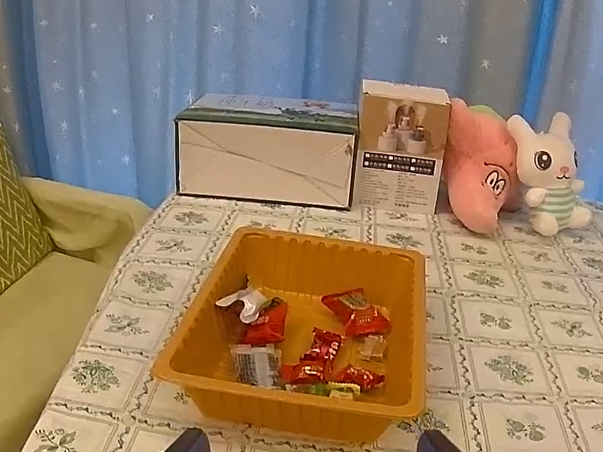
Question: I'd like to know the width of the orange tray at (x=300, y=270). Measure in meters.
Answer: 0.214 m

Question: Looking at this photo, what's the depth of the white bunny plush at (x=544, y=154)? Measure in meters.
Answer: 0.796 m

Question: Depth reading at the pink plush at (x=480, y=151)? Measure in meters.
Answer: 0.838 m

Question: Work out which of the small box at (x=242, y=147) and the orange tray at (x=300, y=270) is closer to the camera.
Answer: The orange tray

